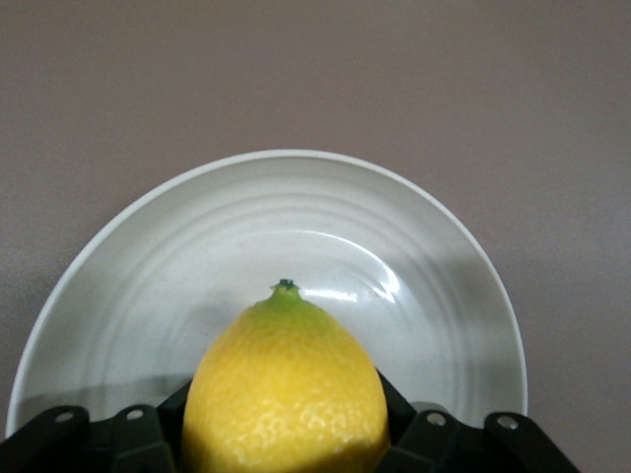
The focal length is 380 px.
Is it pixel 41,122 or pixel 611,213 that's closer to the camera?
Pixel 41,122 and pixel 611,213 differ in depth, and the closer of them is pixel 41,122.
